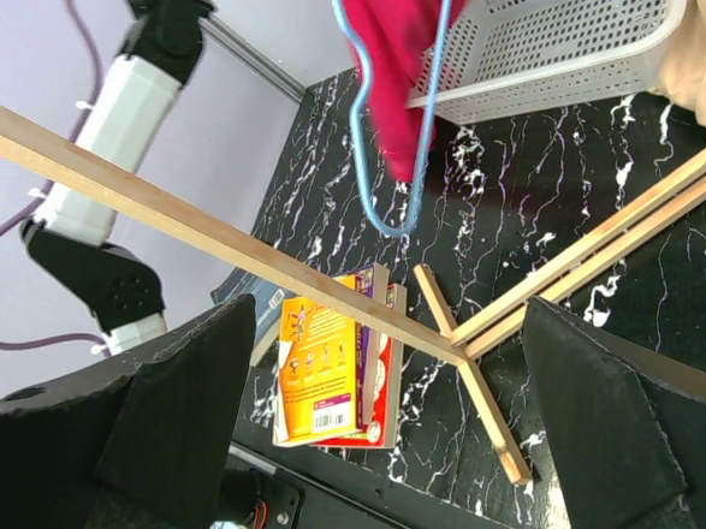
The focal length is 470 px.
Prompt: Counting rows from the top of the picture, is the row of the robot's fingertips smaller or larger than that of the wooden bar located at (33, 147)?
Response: The row number is larger for the robot's fingertips.

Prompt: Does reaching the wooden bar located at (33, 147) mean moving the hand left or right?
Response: Pretty sure it's left.

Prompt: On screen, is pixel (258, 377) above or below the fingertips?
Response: In the photo, pixel (258, 377) is below the fingertips.

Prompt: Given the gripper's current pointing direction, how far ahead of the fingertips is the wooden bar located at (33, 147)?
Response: Approximately 105 millimetres.

